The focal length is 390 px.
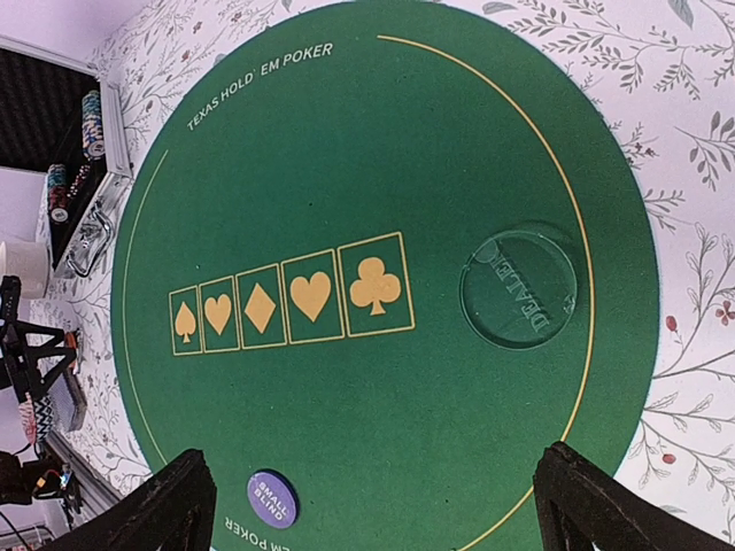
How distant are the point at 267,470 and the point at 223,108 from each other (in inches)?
11.71

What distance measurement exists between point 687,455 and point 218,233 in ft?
1.132

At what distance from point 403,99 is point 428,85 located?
0.018 m

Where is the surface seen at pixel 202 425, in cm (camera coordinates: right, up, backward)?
(-13.9, -12.6, -28.9)

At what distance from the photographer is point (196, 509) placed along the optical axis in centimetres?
8.4

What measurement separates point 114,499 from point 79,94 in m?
0.560

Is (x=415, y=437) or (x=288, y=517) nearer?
(x=415, y=437)

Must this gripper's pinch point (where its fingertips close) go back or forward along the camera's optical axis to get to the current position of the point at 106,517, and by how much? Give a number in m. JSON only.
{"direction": "back", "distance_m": 0.037}

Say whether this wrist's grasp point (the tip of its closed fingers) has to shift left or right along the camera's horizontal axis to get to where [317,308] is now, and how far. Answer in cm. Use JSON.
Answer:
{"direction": "left", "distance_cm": 3.4}

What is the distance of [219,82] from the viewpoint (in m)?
0.317

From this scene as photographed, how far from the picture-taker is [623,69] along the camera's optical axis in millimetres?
168

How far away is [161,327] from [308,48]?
0.892 ft

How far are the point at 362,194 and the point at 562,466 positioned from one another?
189 mm

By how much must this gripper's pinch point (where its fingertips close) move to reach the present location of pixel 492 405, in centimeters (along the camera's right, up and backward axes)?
(6.3, -1.7, -9.7)

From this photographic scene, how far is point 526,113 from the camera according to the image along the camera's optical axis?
7.58 inches

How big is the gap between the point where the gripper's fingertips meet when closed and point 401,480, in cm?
13.6

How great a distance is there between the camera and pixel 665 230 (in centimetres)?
15.7

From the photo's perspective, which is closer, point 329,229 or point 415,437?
point 415,437

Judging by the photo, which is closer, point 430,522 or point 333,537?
point 430,522

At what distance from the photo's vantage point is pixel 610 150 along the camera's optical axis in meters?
0.171

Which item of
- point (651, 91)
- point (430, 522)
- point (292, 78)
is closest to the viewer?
point (651, 91)

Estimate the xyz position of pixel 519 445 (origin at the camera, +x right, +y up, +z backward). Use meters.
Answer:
(0.079, -0.090, -0.182)

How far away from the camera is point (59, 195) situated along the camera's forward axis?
17.20 inches

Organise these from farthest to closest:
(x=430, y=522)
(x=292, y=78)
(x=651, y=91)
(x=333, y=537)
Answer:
(x=292, y=78), (x=333, y=537), (x=430, y=522), (x=651, y=91)

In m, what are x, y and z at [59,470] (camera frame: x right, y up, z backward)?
(-0.524, -0.332, -0.458)

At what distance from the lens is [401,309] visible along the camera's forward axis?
21.8cm

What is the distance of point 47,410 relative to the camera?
0.436 meters
